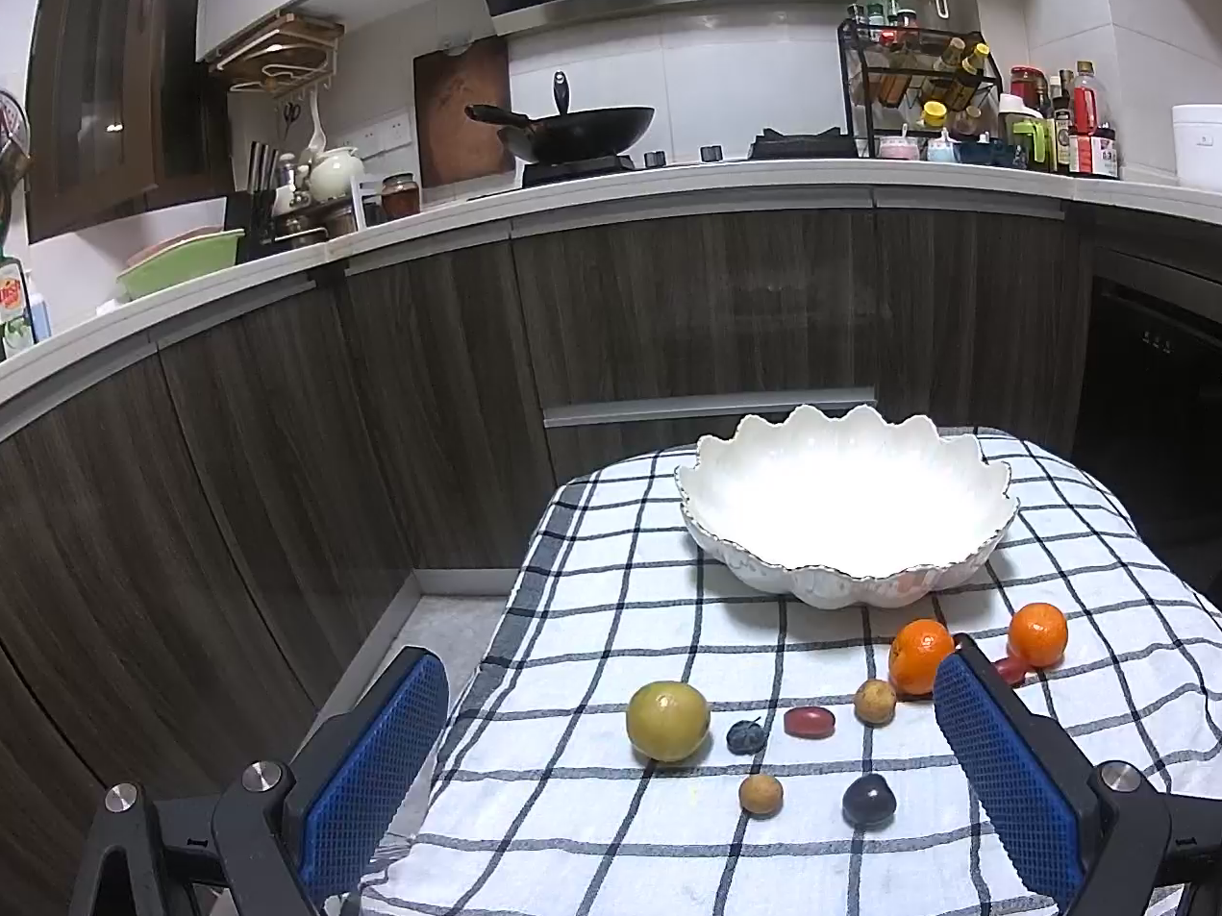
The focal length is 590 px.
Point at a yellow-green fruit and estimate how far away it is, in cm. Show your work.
Position in the image: (667, 712)
Endpoints: (626, 721), (709, 721)
Span in pixels = 709 - 626 = 83 px
Physical span: about 4.4 cm
Distance from the camera = focal length * physical span / span in pixels = 590 * 4.4 / 83 = 31.3 cm
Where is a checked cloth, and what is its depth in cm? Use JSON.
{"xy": [587, 912], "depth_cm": 22.2}
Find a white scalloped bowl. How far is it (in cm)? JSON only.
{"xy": [817, 508], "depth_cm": 54.1}
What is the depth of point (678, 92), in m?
1.183
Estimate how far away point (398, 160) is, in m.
1.248
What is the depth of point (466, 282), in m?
0.898
